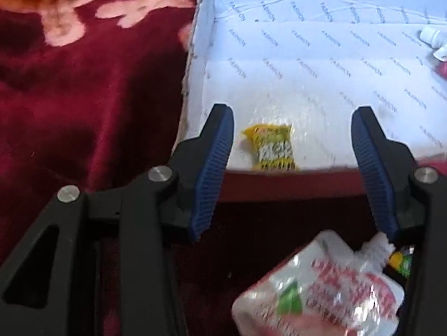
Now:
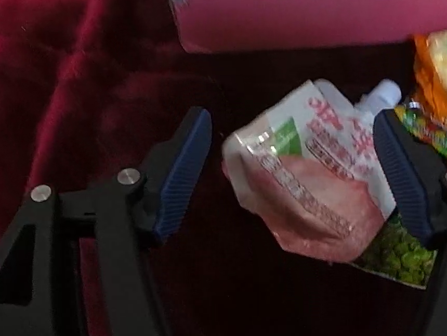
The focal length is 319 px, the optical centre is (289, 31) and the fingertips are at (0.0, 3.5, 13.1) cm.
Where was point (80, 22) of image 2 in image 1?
[90, 154]
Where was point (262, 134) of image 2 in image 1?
[268, 296]
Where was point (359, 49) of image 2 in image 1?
[367, 197]
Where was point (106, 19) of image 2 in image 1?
[115, 158]
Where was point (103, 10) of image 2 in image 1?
[111, 147]
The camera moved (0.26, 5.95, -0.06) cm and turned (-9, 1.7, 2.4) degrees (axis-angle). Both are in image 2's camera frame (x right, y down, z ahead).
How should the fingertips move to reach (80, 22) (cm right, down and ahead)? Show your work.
Match in image 1: (90, 154)
Lens distortion: too large to triangulate
Depth ≈ 15.7 cm
Right of the camera ≈ -12.1 cm
Down from the camera ≈ -0.5 cm
From the fingertips = (right, down, depth) − fingertips = (-12.1, -0.5, 15.7) − (0.0, 3.5, 13.1) = (-12.1, -4.0, 2.6) cm
If I closed now, would that point be between the fingertips? no
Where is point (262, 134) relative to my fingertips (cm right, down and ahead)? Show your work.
Match in image 1: (268, 296)
Lens distortion: too large to triangulate
Depth ≈ 12.4 cm
Right of the camera ≈ -1.1 cm
Down from the camera ≈ 4.2 cm
From the fingertips = (right, down, depth) − fingertips = (-1.1, 4.2, 12.4) − (0.0, 3.5, 13.1) = (-1.1, 0.7, -0.7) cm
If I closed now, would that point be between the fingertips? yes
